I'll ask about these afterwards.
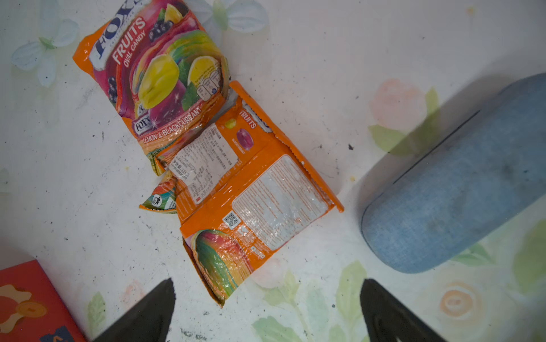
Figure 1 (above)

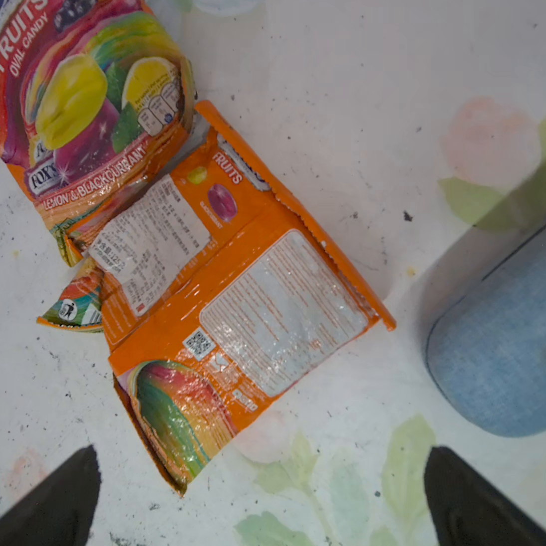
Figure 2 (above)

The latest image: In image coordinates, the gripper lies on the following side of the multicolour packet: right.
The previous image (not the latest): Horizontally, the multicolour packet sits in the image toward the left.
